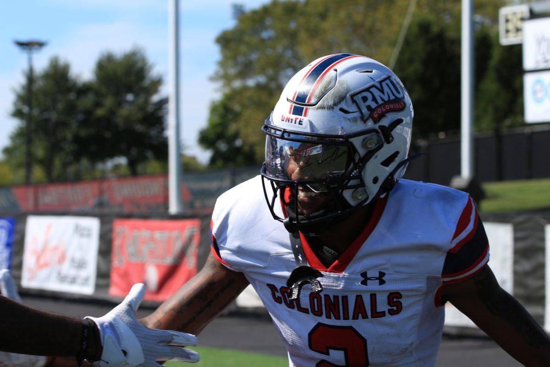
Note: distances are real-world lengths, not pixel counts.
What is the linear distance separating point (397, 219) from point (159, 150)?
5220 centimetres

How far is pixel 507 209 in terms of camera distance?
2003 centimetres

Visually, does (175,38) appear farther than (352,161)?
Yes

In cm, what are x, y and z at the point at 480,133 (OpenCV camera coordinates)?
(718, -175, 2375)

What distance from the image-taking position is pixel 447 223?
6.96 ft

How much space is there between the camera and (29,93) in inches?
1352

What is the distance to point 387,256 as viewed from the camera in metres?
2.17

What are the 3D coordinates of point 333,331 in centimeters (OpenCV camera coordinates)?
(19, 48, 219)

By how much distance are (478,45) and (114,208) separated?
16.4m

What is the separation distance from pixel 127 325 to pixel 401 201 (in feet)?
3.17

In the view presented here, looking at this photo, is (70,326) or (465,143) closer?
(70,326)

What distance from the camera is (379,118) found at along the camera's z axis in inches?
87.5

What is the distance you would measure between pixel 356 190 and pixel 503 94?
2628 cm

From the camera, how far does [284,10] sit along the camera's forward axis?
38438mm

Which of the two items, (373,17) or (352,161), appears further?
(373,17)

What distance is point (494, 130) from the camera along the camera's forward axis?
21.6 m

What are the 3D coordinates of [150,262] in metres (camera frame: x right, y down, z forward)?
(-1.70, 1.08, 9.26)

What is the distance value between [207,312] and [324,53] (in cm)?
3138

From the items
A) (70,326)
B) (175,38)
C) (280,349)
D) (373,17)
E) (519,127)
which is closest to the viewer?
(70,326)

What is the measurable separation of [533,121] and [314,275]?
28.6ft

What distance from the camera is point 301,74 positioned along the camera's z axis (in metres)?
2.25

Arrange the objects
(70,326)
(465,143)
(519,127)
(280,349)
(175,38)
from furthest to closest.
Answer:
(519,127) → (175,38) → (465,143) → (280,349) → (70,326)

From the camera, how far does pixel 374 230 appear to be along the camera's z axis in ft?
7.25
